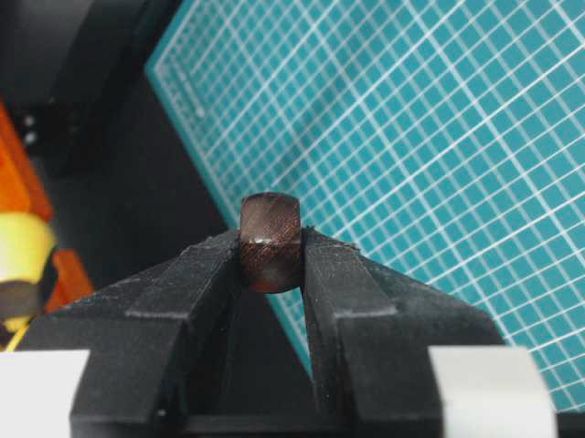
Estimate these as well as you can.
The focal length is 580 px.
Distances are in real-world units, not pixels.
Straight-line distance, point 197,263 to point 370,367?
approx. 5.4 centimeters

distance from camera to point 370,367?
approx. 7.0 centimeters

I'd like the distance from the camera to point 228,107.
approx. 39.1 centimeters

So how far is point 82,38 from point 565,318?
approx. 43.6 centimeters

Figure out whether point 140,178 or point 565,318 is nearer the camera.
point 565,318

